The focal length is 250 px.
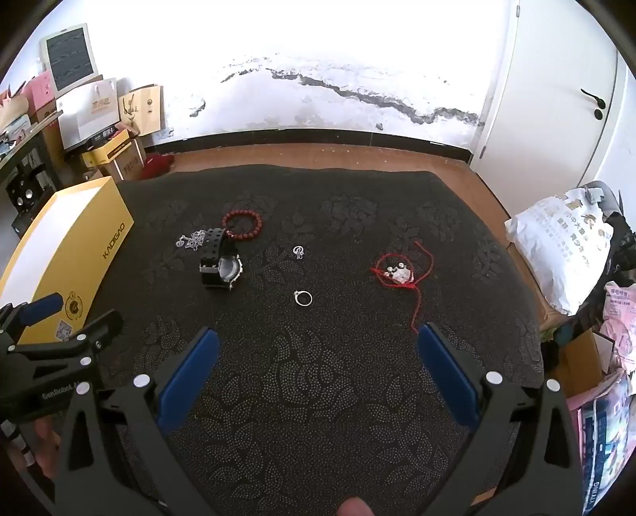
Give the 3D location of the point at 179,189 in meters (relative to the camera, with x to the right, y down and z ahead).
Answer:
(-0.281, -0.142, 0.417)

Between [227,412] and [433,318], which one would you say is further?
[433,318]

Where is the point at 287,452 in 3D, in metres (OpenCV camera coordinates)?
(-0.030, 0.179, 0.174)

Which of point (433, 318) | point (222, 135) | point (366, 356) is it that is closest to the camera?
point (366, 356)

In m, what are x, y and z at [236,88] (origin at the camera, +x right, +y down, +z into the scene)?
(-0.517, -1.071, 1.178)

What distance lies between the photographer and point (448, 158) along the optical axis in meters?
1.553

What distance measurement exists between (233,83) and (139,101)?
64.3 centimetres

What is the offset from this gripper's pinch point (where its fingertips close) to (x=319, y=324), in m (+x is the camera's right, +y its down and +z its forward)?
(-0.001, 0.035, 0.133)

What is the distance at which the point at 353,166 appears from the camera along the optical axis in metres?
1.334

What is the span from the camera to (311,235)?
13.66 inches

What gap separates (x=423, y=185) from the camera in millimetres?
454

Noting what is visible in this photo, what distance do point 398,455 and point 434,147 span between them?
1828 millimetres

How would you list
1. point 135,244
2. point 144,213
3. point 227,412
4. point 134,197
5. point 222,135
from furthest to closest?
1. point 222,135
2. point 134,197
3. point 144,213
4. point 135,244
5. point 227,412

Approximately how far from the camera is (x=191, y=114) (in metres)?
1.267

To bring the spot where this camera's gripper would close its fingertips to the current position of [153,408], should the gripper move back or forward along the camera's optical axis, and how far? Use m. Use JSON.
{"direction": "back", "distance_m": 0.076}

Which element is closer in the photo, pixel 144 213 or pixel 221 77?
pixel 144 213

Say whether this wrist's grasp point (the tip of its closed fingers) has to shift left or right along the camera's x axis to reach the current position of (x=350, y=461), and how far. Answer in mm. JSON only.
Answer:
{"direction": "right", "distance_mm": 28}

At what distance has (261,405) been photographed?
0.203 m

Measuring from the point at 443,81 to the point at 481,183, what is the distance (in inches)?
29.90

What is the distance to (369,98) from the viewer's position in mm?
1268

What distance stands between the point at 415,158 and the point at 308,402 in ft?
5.416

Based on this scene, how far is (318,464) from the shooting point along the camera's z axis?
0.166 meters

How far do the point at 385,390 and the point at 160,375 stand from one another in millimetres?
215

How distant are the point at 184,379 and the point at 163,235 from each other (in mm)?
349

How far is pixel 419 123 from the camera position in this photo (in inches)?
54.17

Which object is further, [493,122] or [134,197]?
[493,122]

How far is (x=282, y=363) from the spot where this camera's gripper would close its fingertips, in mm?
130
